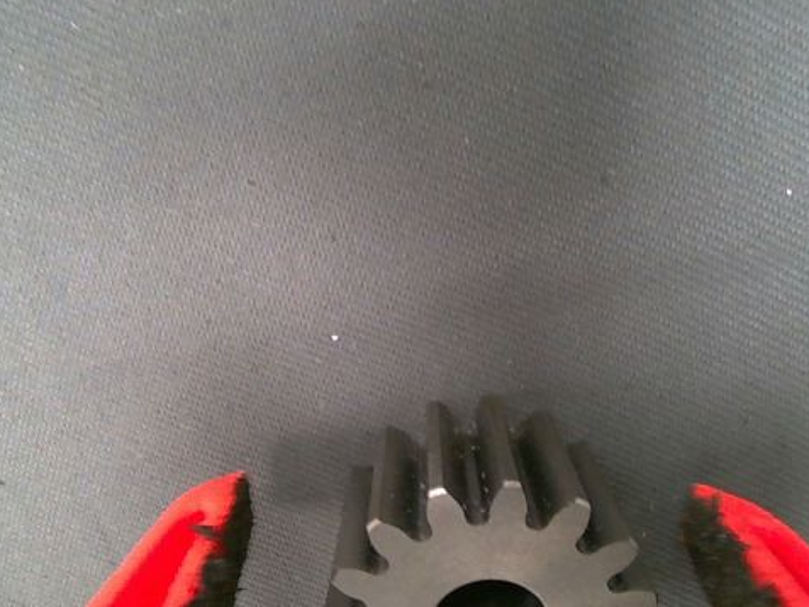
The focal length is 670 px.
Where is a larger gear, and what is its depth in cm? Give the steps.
Location: (487, 599)
Edge pixels: (334, 570), (631, 570)
Apparent size = 631 - 334 = 297 px
Physical size ≈ 3.7 cm
Depth = focal length · physical size / apparent size = 670 · 3.7 / 297 = 8.3 cm
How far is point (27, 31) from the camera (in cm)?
8.5
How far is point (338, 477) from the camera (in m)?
0.11
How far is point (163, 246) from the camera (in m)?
0.09
